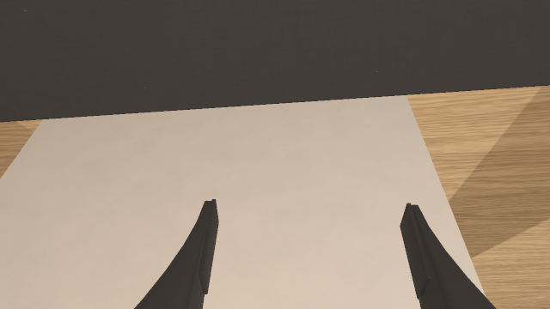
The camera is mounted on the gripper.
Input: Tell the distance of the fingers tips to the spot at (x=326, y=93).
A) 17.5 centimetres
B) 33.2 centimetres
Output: A
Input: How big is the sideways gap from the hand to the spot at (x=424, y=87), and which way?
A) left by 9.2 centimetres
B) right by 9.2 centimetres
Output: B
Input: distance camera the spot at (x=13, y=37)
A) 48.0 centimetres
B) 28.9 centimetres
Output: B
